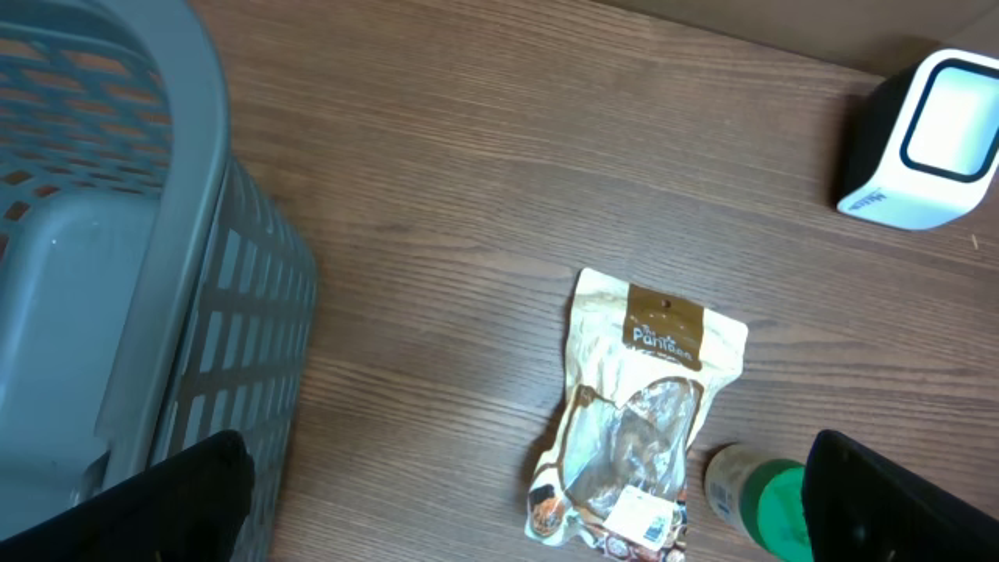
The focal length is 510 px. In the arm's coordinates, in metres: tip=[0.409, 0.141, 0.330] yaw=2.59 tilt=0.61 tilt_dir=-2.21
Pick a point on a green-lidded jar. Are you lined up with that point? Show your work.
Green-lidded jar: pixel (754, 481)
Spot straight below the gripper: (476, 381)
Error right in the picture ~ 0.198 m
Error up in the picture ~ -0.067 m
Picture right, in the arm's axes = (cos(yaw), sin(yaw)) = (cos(2.59), sin(2.59)) = (-0.852, 0.524)
Picture up, in the arm's axes = (-sin(yaw), cos(yaw)) = (-0.524, -0.852)
Move = error right * picture right + error up * picture up = 0.198 * (-0.852, 0.524) + (-0.067) * (-0.524, -0.852) = (-0.134, 0.161) m
Target = tip + move = (0.409, 0.141) + (-0.134, 0.161) = (0.275, 0.302) m
Length of the move = sqrt((-0.134)**2 + 0.161**2) = 0.209 m
Lined up (within 0.02 m)? 0.209 >= 0.02, so no
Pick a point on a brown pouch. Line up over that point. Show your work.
Brown pouch: pixel (653, 348)
Spot straight below the gripper: (476, 381)
Error right in the picture ~ 0.142 m
Error up in the picture ~ 0.027 m
Picture right, in the arm's axes = (cos(yaw), sin(yaw)) = (cos(2.59), sin(2.59)) = (-0.852, 0.524)
Picture up, in the arm's axes = (-sin(yaw), cos(yaw)) = (-0.524, -0.852)
Move = error right * picture right + error up * picture up = 0.142 * (-0.852, 0.524) + 0.027 * (-0.524, -0.852) = (-0.135, 0.051) m
Target = tip + move = (0.409, 0.141) + (-0.135, 0.051) = (0.274, 0.192) m
Length of the move = sqrt((-0.135)**2 + 0.051**2) = 0.144 m
Lined up already (within 0.02 m)? 0.144 >= 0.02, so no
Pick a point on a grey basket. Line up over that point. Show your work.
Grey basket: pixel (158, 266)
Spot straight below the gripper: (476, 381)
Error right in the picture ~ -0.101 m
Error up in the picture ~ 0.046 m
Picture right, in the arm's axes = (cos(yaw), sin(yaw)) = (cos(2.59), sin(2.59)) = (-0.852, 0.524)
Picture up, in the arm's axes = (-sin(yaw), cos(yaw)) = (-0.524, -0.852)
Move = error right * picture right + error up * picture up = -0.101 * (-0.852, 0.524) + 0.046 * (-0.524, -0.852) = (0.062, -0.092) m
Target = tip + move = (0.409, 0.141) + (0.062, -0.092) = (0.471, 0.049) m
Length of the move = sqrt(0.062**2 + (-0.092)**2) = 0.111 m
Lined up already (within 0.02 m)? 0.111 >= 0.02, so no
